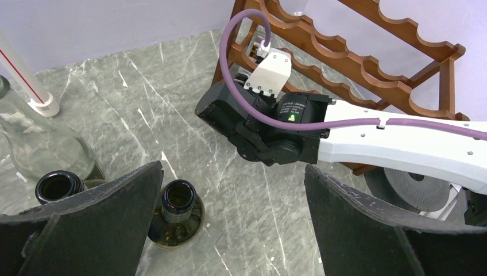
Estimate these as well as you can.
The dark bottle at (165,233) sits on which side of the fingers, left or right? Left
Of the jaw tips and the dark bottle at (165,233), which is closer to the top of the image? The jaw tips
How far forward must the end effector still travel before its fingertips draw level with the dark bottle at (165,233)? Around 14 mm
